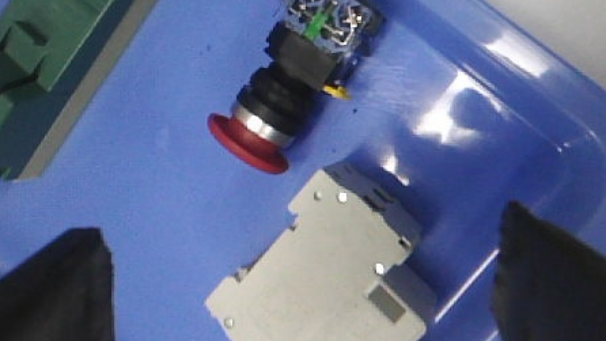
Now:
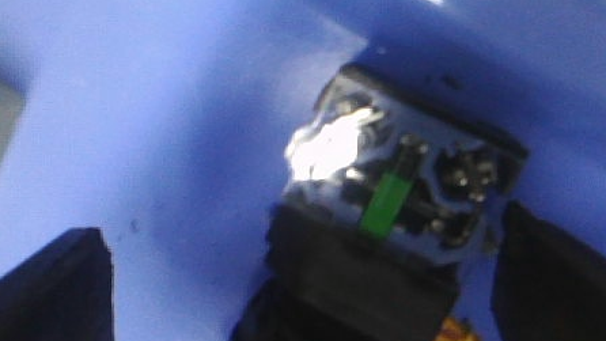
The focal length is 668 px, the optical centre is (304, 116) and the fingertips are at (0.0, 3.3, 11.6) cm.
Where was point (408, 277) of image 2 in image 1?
[319, 53]
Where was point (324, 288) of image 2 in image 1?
[285, 55]
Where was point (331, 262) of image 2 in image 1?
[290, 43]
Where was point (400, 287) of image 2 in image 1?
[316, 57]
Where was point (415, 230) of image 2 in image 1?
[326, 37]
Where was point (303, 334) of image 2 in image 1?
[274, 78]
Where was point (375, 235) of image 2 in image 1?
[310, 37]
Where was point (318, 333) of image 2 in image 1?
[281, 80]
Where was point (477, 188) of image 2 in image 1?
[354, 22]
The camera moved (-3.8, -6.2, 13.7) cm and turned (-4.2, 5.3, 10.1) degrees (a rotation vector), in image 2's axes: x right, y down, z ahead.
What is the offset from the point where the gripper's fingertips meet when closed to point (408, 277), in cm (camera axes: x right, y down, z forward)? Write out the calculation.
Same point in image 1: (319, 53)
Lens distortion: small
Without the rotation = (319, 53) rotated by (4.2, -5.3, -10.1) degrees = (241, 7)
Disparity in y = 7 − 277 = -270 px
Pixels from centre = 7 − 116 = -109 px
Depth = (focal length × move down − pixels from centre × move ahead) ÷ disparity = (668 × (-6.2) − (-109) × 13.7) ÷ (-270) = (-4141.6 − (-1493.3)) ÷ (-270) = -2648.3 ÷ (-270) = 9.8 cm
Right of the camera = (x − centre x) × depth ÷ focal length = (408 − 304) × 9.8 ÷ 668 = 1.5 cm
Down from the camera = (y − centre y) × depth ÷ focal length = (277 − 116) × 9.8 ÷ 668 = 2.4 cm
Offset = (right, down, depth) − fingertips = (1.5, 2.4, 9.8) − (0.0, 3.3, 11.6) = (1.5, -0.9, -1.8) cm
Is that point where the fingertips would close? maybe
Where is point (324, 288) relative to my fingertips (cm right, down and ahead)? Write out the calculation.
Same point in image 1: (285, 55)
Lens distortion: small
Without the rotation = (285, 55) rotated by (4.2, -5.3, -10.1) degrees = (208, 15)
Disparity in y = 15 − 288 = -273 px
Pixels from centre = 15 − 116 = -101 px
Depth = (focal length × move down − pixels from centre × move ahead) ÷ disparity = (668 × (-6.2) − (-101) × 13.7) ÷ (-273) = (-4141.6 − (-1383.7)) ÷ (-273) = -2757.9 ÷ (-273) = 10.1 cm
Right of the camera = (x − centre x) × depth ÷ focal length = (324 − 304) × 10.1 ÷ 668 = 0.3 cm
Down from the camera = (y − centre y) × depth ÷ focal length = (288 − 116) × 10.1 ÷ 668 = 2.6 cm
Offset = (right, down, depth) − fingertips = (0.3, 2.6, 10.1) − (0.0, 3.3, 11.6) = (0.3, -0.7, -1.5) cm
Is that point where the fingertips would close? maybe
